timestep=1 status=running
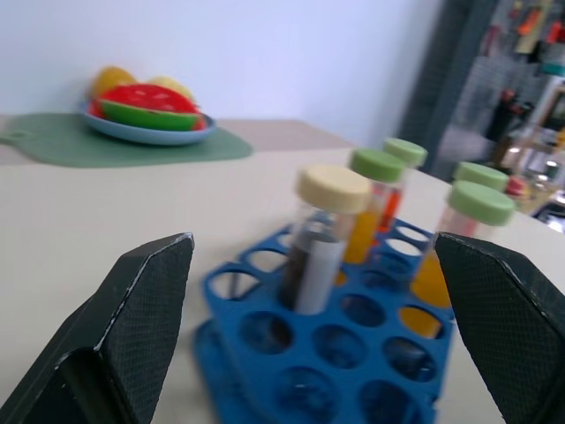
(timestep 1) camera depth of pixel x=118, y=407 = 6.1 centimeters
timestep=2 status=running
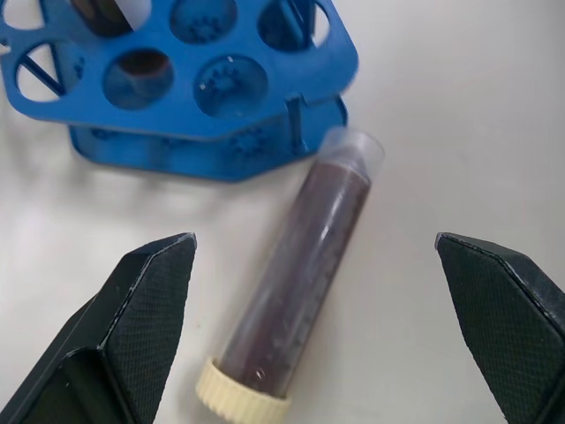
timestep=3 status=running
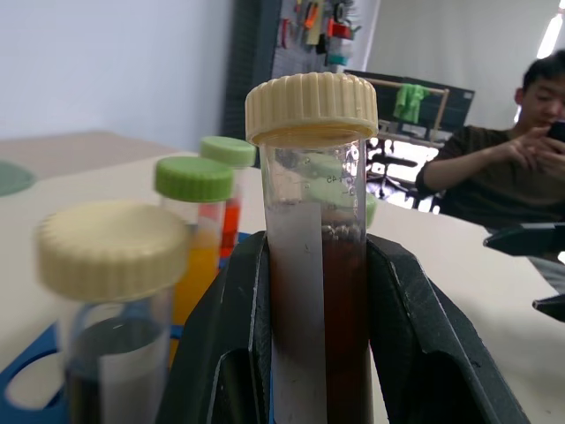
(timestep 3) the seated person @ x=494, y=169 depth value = 95.9 centimeters
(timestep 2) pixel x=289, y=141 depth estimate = 16.2 centimeters
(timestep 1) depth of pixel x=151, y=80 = 57.9 centimeters
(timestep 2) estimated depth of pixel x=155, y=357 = 7.3 centimeters
